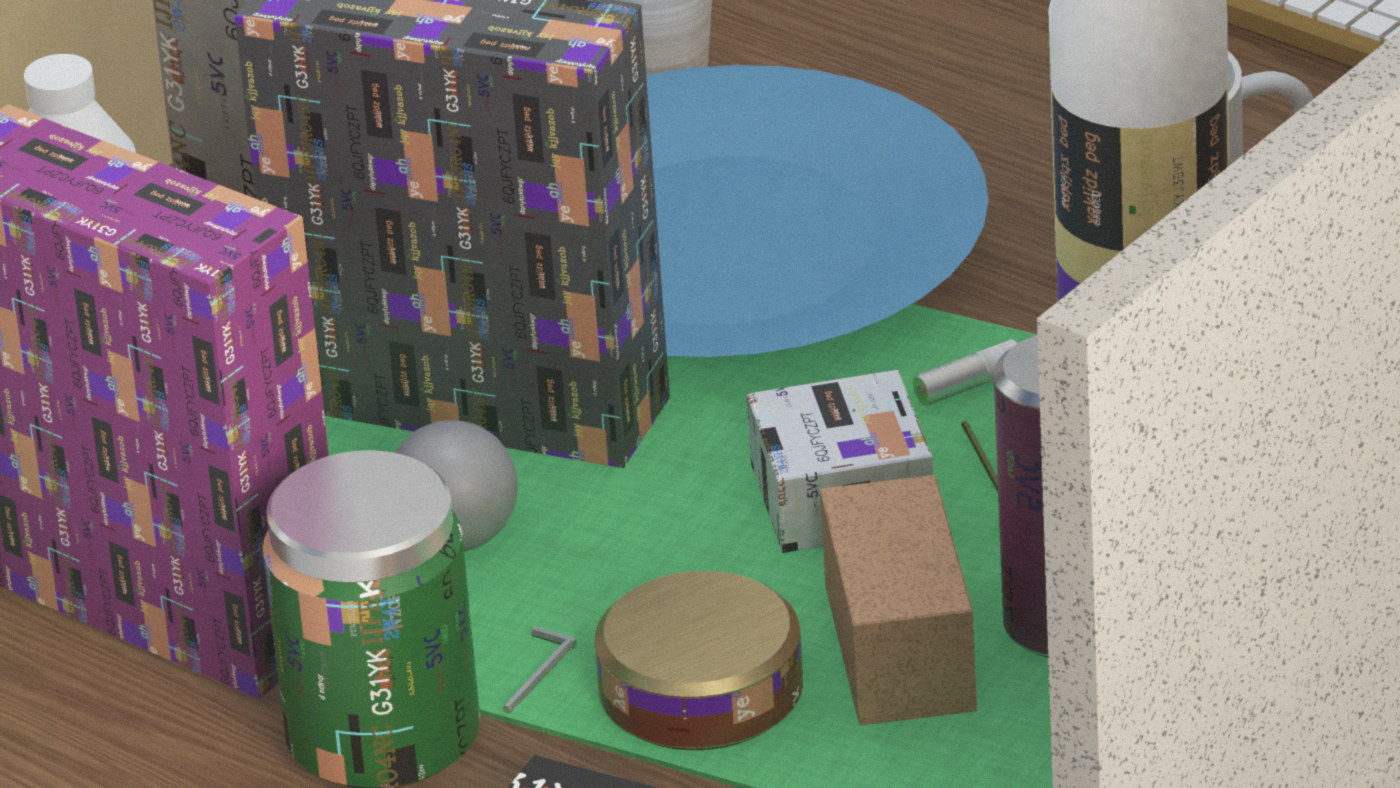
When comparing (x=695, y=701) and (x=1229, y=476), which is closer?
(x=1229, y=476)

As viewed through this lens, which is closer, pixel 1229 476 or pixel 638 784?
pixel 1229 476

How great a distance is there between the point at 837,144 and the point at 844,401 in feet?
0.83

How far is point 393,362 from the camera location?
111.06 inches

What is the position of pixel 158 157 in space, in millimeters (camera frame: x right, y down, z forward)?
(-283, -124, 3364)

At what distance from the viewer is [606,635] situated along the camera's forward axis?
2650mm

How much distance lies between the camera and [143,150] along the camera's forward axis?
335.2 cm

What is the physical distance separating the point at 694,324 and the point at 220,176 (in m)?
0.25

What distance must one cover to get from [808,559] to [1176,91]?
0.831 feet

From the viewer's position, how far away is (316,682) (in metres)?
2.60

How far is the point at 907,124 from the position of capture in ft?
9.81

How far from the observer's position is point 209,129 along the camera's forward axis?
9.774ft

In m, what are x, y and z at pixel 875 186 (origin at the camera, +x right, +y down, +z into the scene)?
(0.081, -0.096, 2.970)

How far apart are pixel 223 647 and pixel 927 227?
1.411 ft

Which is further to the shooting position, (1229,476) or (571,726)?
(571,726)

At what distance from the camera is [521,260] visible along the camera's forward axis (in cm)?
276.2

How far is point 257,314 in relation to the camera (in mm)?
2599

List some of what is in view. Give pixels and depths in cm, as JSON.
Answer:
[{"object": "battery", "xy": [959, 374], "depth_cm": 283.1}, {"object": "can", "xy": [699, 660], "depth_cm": 263.2}]
